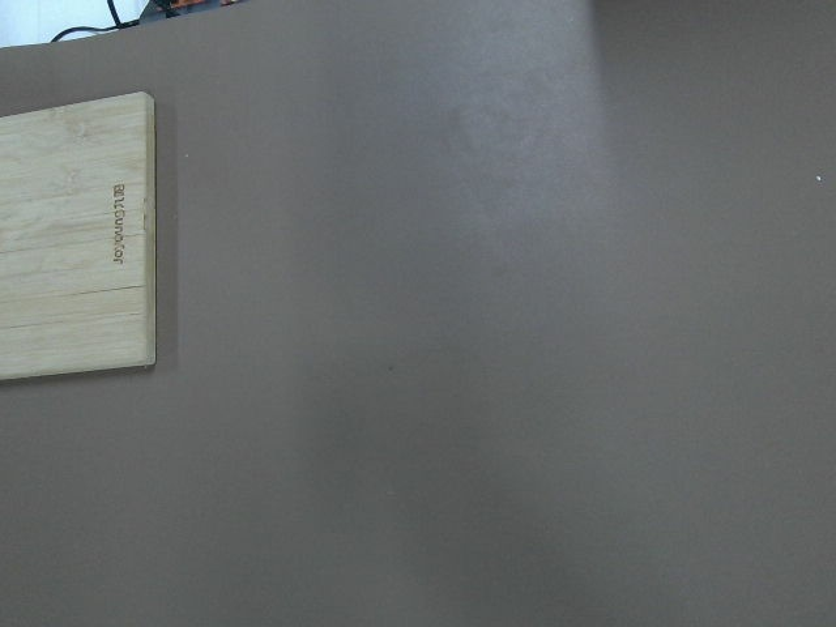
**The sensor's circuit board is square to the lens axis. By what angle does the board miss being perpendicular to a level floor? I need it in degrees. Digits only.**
77

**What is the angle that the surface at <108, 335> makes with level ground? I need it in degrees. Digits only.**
0

